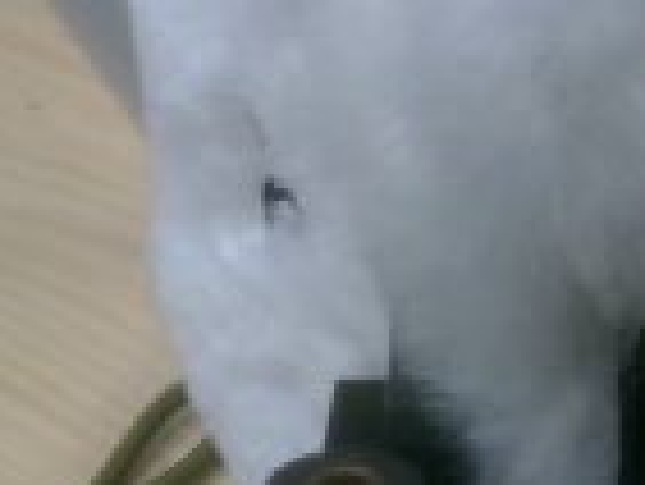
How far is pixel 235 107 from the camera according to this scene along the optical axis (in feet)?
0.451

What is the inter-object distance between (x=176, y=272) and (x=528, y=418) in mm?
96

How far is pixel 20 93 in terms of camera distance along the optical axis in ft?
1.436

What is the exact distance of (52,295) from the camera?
36.1 centimetres

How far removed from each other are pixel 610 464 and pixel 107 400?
261 mm

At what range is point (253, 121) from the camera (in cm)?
13.6

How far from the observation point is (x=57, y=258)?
1.220 feet

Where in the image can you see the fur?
(455,80)

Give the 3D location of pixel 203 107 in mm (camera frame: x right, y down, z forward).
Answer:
(-16, -19, 142)

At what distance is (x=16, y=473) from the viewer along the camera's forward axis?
1.055 feet

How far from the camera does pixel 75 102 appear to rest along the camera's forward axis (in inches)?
16.60

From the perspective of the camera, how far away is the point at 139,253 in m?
0.359

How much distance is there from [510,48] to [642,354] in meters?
0.030

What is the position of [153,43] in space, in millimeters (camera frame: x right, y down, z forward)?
(-24, -28, 146)

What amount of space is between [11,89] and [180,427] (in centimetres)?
20.0

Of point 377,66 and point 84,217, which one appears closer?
point 377,66

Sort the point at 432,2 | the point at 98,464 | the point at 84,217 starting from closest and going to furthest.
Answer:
the point at 432,2, the point at 98,464, the point at 84,217

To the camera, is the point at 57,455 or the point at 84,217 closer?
the point at 57,455
